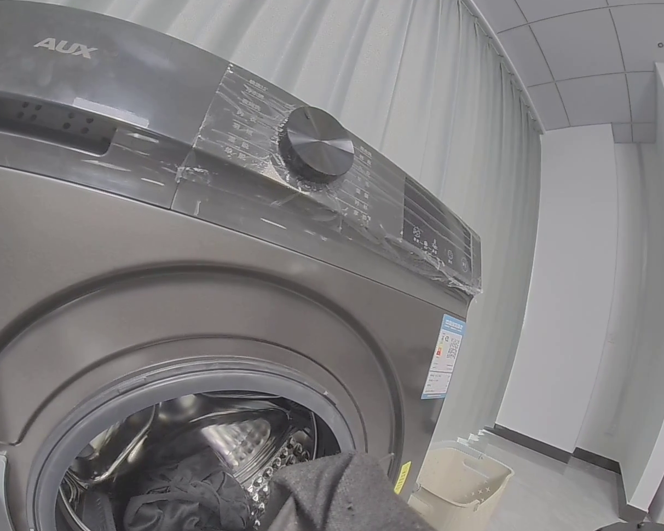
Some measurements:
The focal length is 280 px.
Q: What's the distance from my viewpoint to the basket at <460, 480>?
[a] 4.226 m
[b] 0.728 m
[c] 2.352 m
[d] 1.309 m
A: b
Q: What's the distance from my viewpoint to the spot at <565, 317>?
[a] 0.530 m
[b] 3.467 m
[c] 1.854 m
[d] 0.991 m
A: c
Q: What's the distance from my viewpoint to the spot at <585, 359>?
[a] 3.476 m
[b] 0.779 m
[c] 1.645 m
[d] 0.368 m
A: c
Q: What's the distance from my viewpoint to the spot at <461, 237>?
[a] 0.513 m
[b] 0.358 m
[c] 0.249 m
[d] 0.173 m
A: b
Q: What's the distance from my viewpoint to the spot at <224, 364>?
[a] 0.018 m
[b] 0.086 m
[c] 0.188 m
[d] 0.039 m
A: c
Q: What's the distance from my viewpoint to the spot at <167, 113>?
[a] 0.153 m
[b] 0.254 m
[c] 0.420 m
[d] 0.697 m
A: a
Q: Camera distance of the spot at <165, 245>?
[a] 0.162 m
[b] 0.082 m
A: a
